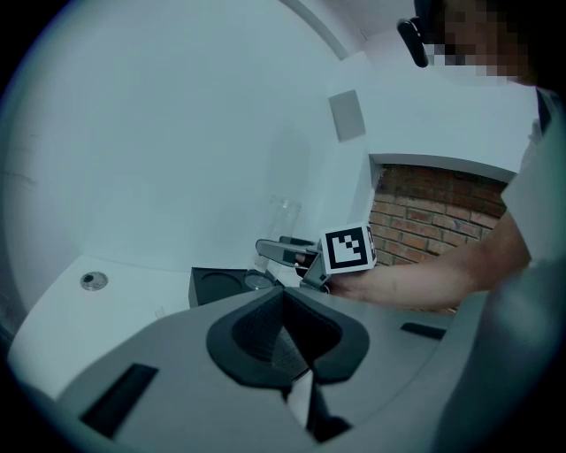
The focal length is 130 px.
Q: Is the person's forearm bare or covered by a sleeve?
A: The person's forearm is bare.
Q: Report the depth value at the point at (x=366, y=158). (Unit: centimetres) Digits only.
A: 52.4
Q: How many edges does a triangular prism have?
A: A triangular prism has nine edges.
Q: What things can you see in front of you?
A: I can see a person's arm, a cube with a black-and-white marker, a black tray-like object, a clear glass-like object, a small round metallic item, white walls and a patch of brick.
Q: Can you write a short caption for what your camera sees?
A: A person reaches over a white surface while holding a device with a black-and-white marker cube on it.
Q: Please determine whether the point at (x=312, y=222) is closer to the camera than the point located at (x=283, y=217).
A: no
